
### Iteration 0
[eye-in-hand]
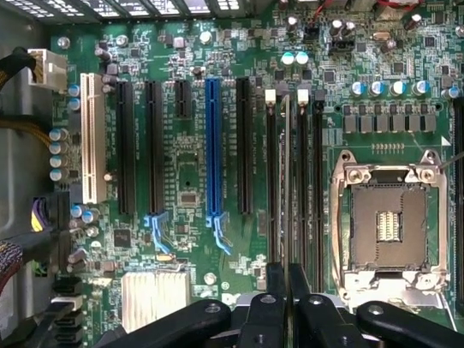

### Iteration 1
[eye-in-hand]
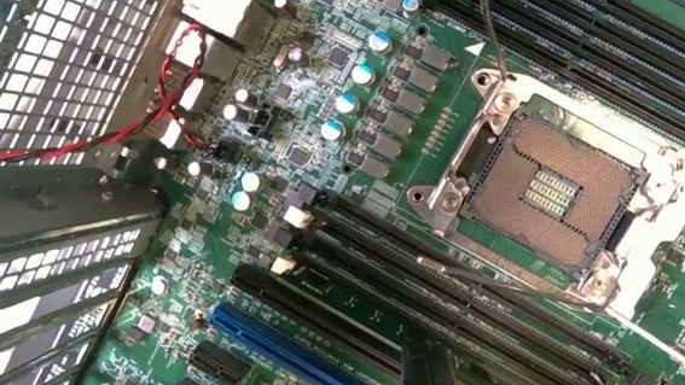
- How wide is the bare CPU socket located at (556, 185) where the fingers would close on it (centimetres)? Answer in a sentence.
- I'd estimate 5.8 cm.
